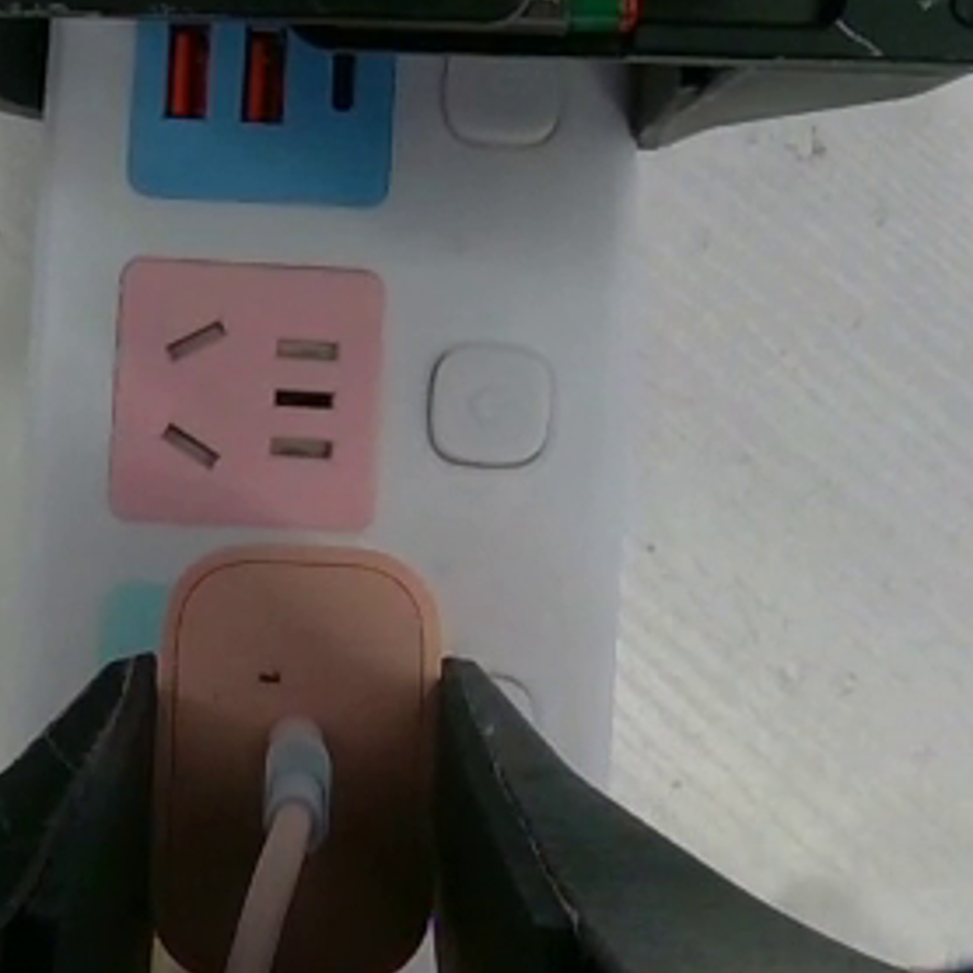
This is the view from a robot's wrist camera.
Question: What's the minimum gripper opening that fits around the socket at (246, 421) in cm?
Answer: 3.4 cm.

